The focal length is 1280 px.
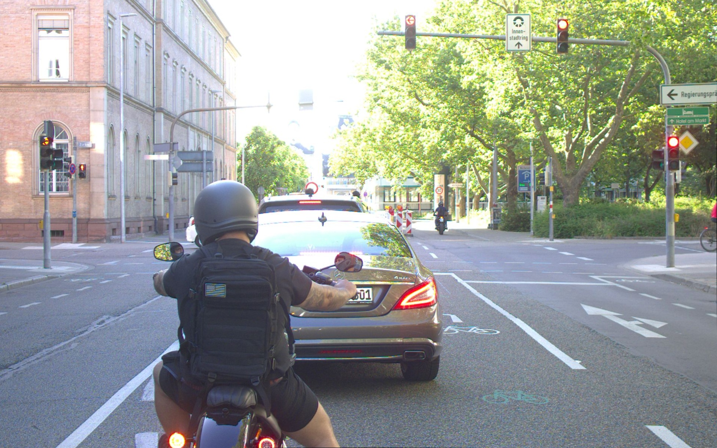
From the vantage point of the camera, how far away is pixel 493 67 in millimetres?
60529

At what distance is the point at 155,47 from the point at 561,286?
37531 mm

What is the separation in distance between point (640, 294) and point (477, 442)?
1462cm

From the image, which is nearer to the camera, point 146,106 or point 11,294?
point 11,294

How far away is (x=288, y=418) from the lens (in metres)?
5.12

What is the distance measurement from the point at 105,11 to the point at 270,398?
147ft

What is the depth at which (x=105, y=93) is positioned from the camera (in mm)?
48265

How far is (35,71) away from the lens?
48343 millimetres

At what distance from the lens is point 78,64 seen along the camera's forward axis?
48.9m

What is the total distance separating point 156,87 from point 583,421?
1994 inches

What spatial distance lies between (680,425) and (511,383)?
224 cm

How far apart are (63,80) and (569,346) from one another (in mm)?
37535

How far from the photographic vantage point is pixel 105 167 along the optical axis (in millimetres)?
48300

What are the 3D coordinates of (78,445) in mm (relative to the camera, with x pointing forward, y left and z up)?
(8264, 1790, -1449)

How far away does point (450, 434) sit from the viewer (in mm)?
8459

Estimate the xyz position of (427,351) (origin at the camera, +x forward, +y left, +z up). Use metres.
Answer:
(9.69, -0.54, -0.99)

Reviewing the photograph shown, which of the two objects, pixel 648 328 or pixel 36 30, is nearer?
pixel 648 328

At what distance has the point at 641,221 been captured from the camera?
53.2 m

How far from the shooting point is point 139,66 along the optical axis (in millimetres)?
53852

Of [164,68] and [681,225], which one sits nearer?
[681,225]

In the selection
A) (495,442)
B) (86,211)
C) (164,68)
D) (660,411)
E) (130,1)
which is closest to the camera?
(495,442)

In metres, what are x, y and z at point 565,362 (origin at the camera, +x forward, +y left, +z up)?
(12.26, -2.00, -1.36)

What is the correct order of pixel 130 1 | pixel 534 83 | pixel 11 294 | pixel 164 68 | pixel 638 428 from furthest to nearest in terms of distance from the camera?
1. pixel 164 68
2. pixel 534 83
3. pixel 130 1
4. pixel 11 294
5. pixel 638 428
